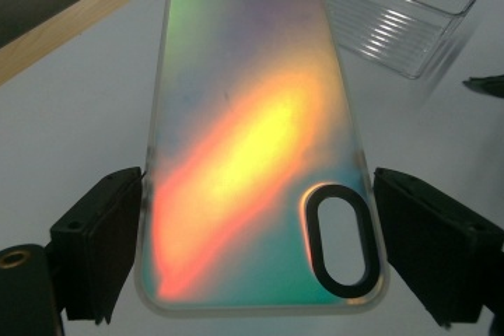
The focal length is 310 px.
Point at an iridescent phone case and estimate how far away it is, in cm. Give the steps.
Pixel: (255, 150)
Edges: (149, 156), (363, 156)
Span in the image = 363 - 149 = 214 px
True span ≈ 6.4 cm
Depth = focal length × true span / span in the image = 310 × 6.4 / 214 = 9.3 cm
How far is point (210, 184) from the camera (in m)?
0.090
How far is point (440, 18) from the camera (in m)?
0.284
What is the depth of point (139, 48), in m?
0.360
